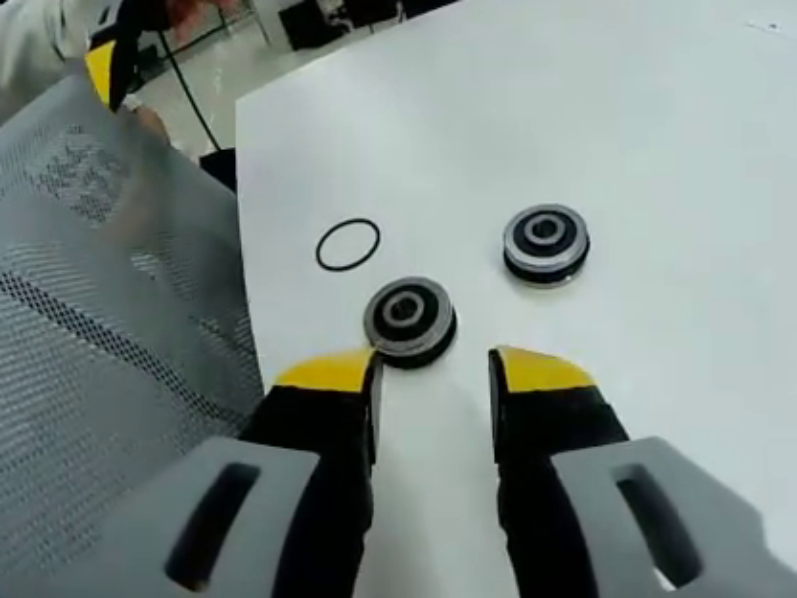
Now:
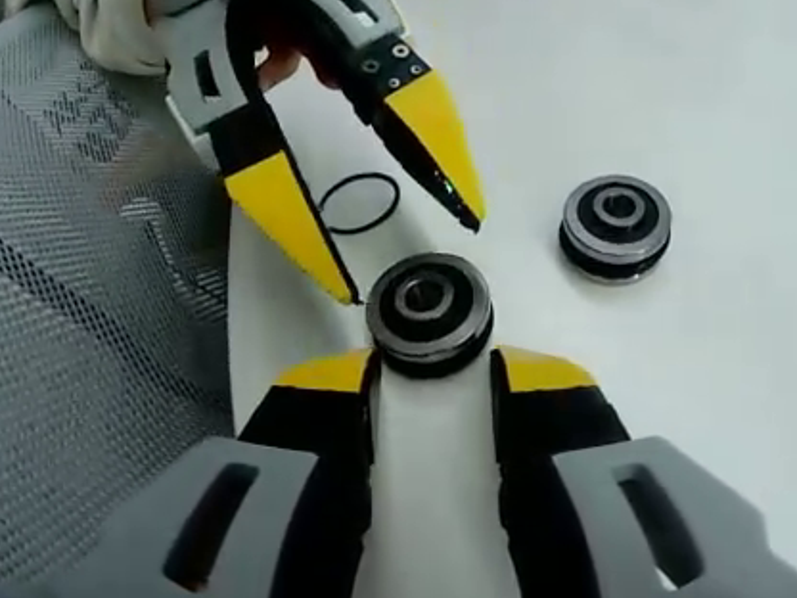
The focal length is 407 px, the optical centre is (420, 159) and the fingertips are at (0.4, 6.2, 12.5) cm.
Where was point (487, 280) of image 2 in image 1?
[449, 294]
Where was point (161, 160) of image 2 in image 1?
[155, 217]
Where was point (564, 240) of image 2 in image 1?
[506, 258]
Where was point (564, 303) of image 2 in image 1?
[510, 306]
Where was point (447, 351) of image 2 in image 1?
[423, 346]
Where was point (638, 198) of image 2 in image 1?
[560, 221]
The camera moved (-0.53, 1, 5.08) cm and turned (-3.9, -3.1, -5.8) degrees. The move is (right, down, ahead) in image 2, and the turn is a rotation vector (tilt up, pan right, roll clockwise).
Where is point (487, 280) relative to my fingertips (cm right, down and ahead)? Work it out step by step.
In image 1: (449, 294)
Lens distortion: small
Corrected for the turn = (449, 294) rotated by (3.9, 3.1, 5.8) degrees = (458, 268)
Disparity in x = 458 - 487 = -29 px
Pixels from centre = 458 - 420 = 38 px
Depth = (focal length * move right - pixels from centre * move ahead) / disparity = (407 * (-0.53) - 38 * 5.08) / (-29) = (-215.71 - 193.04) / (-29) = -408.75 / (-29) = 14.1 cm
Right of the camera: about 2.4 cm
Down from the camera: about 4.4 cm
From the fingertips = (right, down, depth) - fingertips = (2.4, 4.4, 14.1) - (0.4, 6.2, 12.5) = (2.0, -1.8, 1.6) cm
Would closing now pinch that exact spot? no
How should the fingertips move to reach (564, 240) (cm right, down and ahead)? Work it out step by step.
In image 1: (506, 258)
Lens distortion: too large to triangulate
Depth: about 14.4 cm
Right of the camera: about 5.4 cm
Down from the camera: about 3.0 cm
From the fingertips = (right, down, depth) - fingertips = (5.4, 3.0, 14.4) - (0.4, 6.2, 12.5) = (5.0, -3.2, 1.9) cm
Would closing now pinch that exact spot? no
